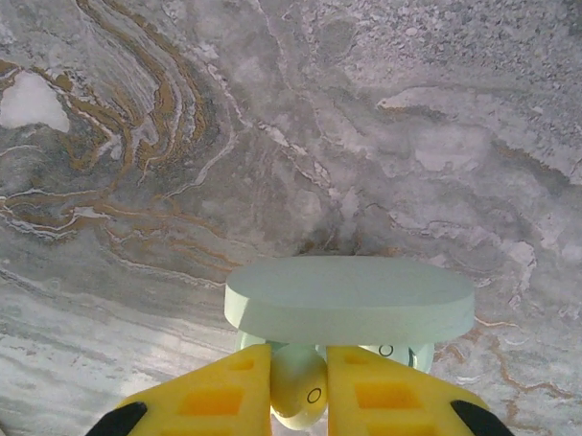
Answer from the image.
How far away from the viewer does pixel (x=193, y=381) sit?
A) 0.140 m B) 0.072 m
B
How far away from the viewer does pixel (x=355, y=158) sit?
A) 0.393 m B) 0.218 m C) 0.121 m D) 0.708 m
C
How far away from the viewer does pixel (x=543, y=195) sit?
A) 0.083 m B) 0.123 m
B
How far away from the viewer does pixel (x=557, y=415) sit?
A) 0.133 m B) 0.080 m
A
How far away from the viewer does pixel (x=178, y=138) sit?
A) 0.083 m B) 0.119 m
B
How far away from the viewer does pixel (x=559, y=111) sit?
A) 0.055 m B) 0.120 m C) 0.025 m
B
